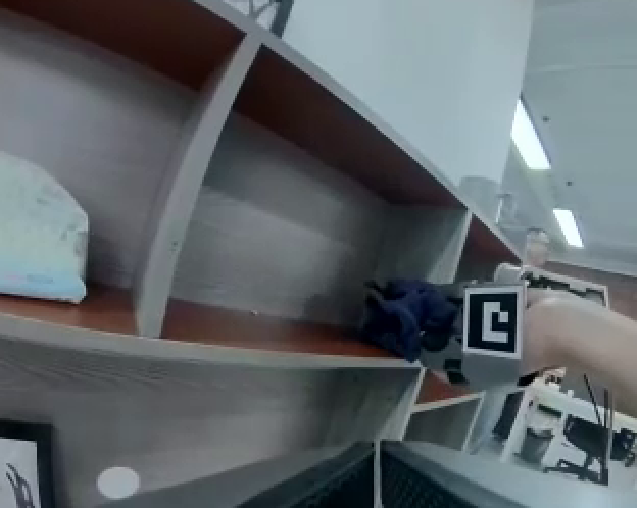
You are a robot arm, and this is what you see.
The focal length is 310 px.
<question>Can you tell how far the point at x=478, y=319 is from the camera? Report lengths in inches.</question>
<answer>About 8.0 inches</answer>
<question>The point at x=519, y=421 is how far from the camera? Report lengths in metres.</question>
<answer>About 1.994 metres</answer>
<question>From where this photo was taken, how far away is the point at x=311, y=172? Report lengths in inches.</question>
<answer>About 15.2 inches</answer>
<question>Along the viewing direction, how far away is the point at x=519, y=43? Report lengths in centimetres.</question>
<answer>About 67.5 centimetres</answer>
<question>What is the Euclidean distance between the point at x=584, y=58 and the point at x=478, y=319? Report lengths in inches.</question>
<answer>About 92.7 inches</answer>
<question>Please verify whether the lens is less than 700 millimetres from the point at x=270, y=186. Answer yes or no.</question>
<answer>Yes</answer>
